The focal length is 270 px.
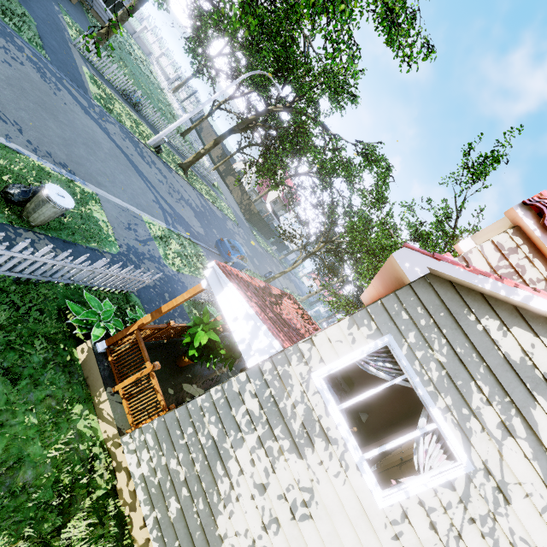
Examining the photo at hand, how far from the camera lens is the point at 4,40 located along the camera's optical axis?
943 cm

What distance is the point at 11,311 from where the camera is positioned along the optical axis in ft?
16.0

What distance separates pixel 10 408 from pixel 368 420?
742 centimetres

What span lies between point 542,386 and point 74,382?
7.54 meters

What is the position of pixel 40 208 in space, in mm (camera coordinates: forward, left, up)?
(6098, 5193, 1458)

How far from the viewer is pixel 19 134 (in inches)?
303

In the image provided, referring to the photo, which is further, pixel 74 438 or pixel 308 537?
pixel 74 438

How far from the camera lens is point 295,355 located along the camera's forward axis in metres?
4.48

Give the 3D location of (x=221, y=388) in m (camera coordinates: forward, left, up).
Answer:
(4.70, 0.89, -1.98)

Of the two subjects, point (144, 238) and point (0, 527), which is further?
point (144, 238)

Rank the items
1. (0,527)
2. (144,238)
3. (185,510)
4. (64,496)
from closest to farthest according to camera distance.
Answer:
1. (0,527)
2. (64,496)
3. (185,510)
4. (144,238)

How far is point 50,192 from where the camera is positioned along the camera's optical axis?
6.07m

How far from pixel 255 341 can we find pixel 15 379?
3.81 m

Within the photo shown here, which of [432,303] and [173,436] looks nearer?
[432,303]

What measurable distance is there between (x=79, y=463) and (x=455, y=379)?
6.08 m

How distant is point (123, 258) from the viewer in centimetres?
879

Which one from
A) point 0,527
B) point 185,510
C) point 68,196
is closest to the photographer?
point 0,527

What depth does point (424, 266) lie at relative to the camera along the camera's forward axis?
13.0 ft

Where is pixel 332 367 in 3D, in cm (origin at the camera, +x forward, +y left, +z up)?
(430, -93, -147)

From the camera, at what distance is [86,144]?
10734mm

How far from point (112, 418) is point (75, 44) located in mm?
19311

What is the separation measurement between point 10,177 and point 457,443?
10379mm

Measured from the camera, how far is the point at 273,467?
14.1 ft
